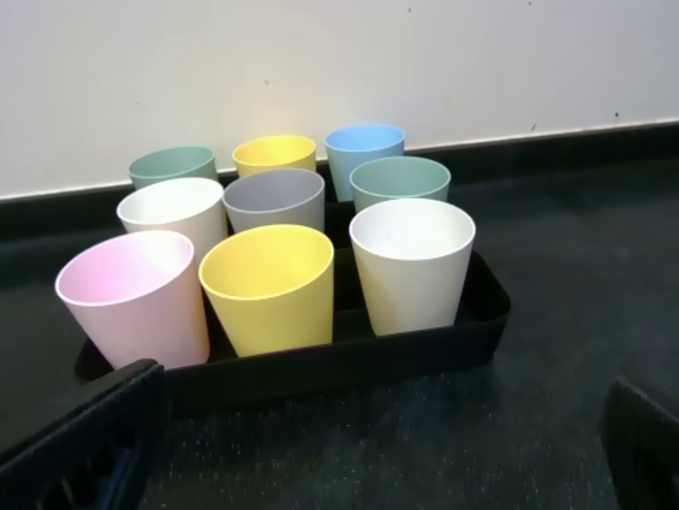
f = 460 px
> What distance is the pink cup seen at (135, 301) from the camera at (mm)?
Its depth is about 232 mm.
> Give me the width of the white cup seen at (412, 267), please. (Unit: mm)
The white cup seen at (412, 267): about 64 mm.
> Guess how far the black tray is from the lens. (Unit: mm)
266 mm, roughly.
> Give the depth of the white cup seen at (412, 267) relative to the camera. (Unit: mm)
The depth is 250 mm.
